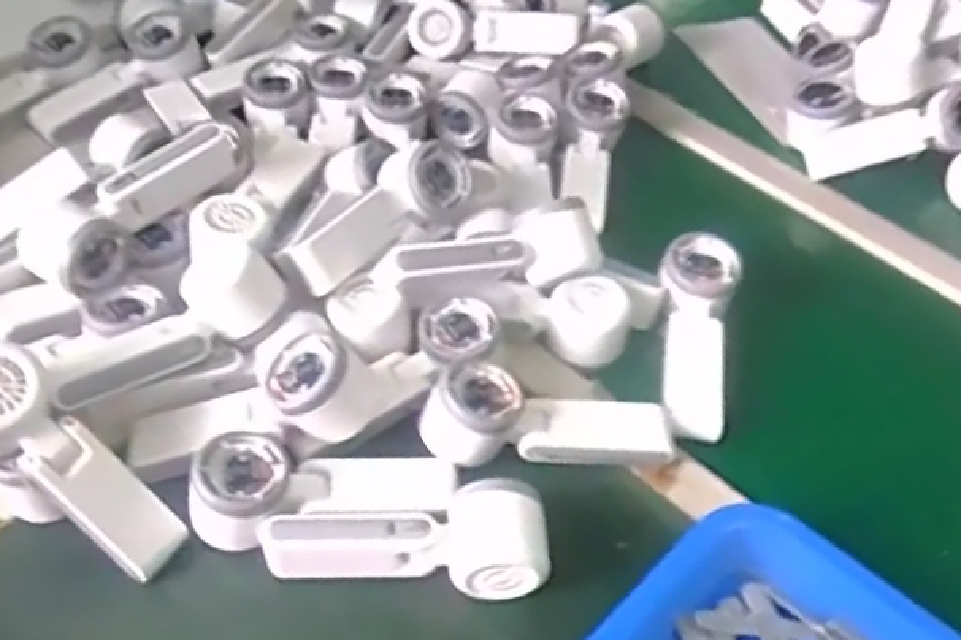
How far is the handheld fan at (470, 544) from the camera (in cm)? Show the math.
Edges: (273, 575), (547, 527)
Actual span ~ 16.8 cm
Span in pixels = sqrt((547 - 273)**2 + (575 - 527)**2) = 278 px
Focal length ~ 970 px
Depth = focal length * actual span / span in pixels = 970 * 16.8 / 278 = 58.6 cm
